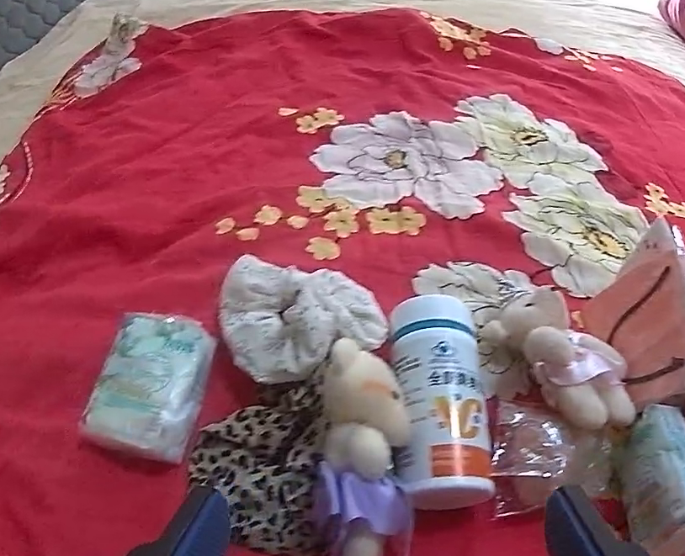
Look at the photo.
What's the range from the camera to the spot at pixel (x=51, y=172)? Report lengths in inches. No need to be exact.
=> 17 in
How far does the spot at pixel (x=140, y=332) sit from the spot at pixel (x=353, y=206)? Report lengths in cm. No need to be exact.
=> 19 cm
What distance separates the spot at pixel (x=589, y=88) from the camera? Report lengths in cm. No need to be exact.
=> 59 cm
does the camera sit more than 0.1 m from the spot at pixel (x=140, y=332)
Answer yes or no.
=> yes
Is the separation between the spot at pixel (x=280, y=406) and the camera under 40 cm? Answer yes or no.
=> yes
